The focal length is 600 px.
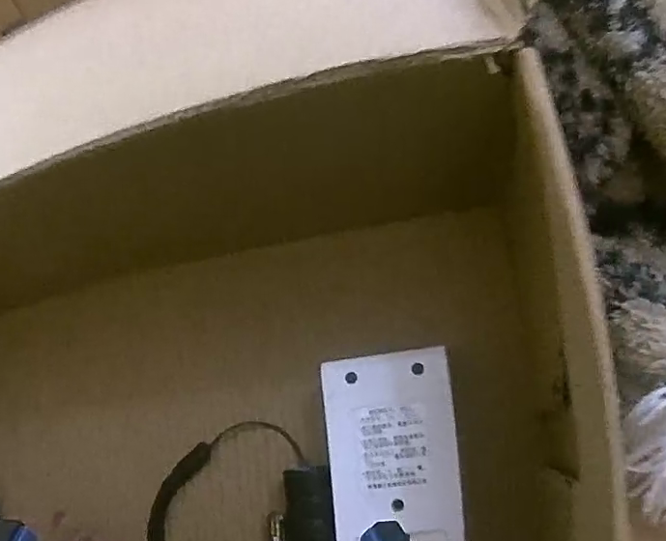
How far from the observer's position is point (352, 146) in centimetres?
16.8

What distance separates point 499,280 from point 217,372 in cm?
11.6

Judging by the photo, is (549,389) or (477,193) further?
(477,193)

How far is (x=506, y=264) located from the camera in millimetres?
217

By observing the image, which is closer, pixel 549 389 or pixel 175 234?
pixel 549 389

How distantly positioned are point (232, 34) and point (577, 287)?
0.377 ft

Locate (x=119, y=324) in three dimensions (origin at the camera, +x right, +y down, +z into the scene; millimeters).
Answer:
(-93, 22, 247)

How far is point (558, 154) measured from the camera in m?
0.12

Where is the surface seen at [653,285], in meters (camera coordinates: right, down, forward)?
(0.125, 0.000, 0.206)

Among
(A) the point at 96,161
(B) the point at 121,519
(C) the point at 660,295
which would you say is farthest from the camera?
(B) the point at 121,519

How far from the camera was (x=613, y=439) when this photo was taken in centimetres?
10.4

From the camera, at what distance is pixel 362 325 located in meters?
0.22

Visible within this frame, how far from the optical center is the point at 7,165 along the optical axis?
0.15 meters

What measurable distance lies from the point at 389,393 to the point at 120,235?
109 millimetres

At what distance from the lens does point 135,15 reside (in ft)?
0.68

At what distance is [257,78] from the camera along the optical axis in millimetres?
141

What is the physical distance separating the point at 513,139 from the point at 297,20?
68mm

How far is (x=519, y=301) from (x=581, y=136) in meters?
0.07

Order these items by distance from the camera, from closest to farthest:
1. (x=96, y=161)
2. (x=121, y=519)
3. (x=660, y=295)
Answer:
(x=96, y=161) → (x=660, y=295) → (x=121, y=519)

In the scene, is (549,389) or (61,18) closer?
(549,389)

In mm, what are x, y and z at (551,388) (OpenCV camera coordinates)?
(65, 32, 164)

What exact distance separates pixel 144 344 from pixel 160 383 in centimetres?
1.9

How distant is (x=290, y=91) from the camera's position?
0.455 ft
